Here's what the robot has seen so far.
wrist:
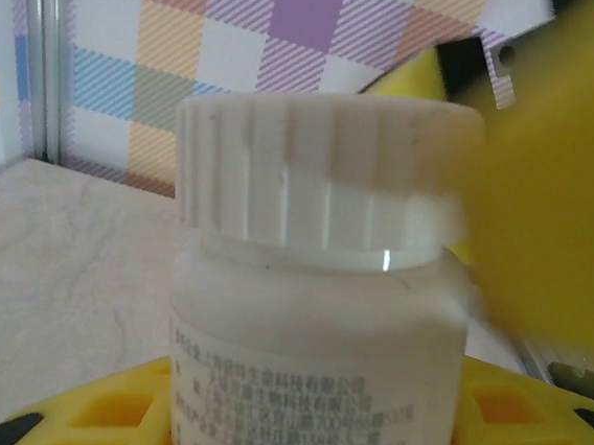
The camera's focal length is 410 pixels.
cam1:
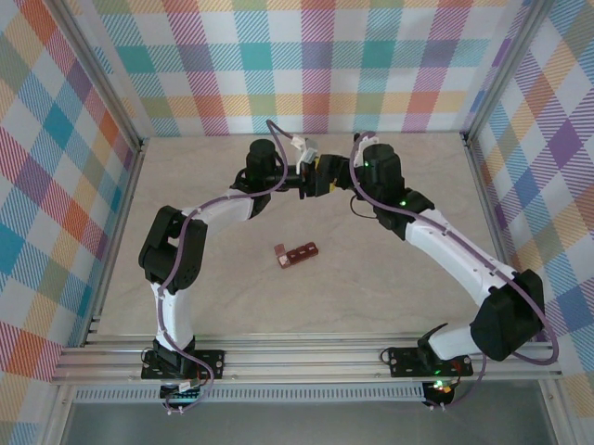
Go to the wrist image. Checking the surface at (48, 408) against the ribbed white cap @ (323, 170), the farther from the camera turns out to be the surface at (48, 408).
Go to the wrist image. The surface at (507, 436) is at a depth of 58 mm.
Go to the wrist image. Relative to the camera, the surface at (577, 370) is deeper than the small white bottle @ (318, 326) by 453 mm.
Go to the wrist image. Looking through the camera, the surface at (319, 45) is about 560 mm away.
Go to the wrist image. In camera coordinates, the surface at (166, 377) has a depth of 74 mm.
